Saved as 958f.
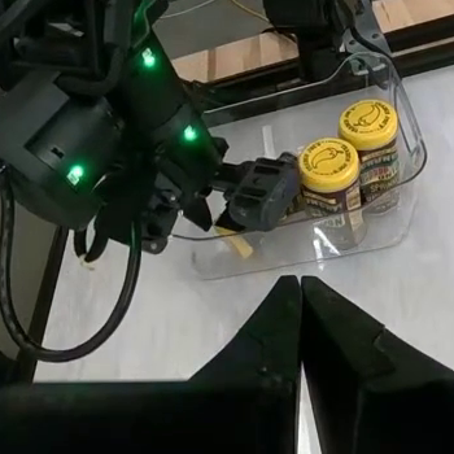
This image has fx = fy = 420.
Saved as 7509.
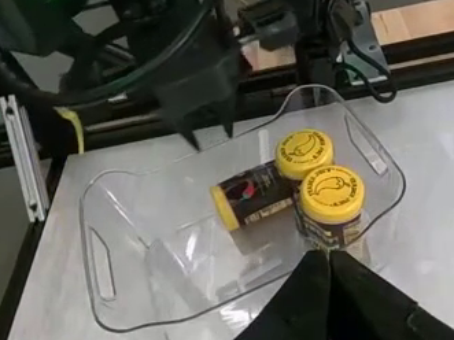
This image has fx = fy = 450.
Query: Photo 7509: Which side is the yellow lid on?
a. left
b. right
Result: b
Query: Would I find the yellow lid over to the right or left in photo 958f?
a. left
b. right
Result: b
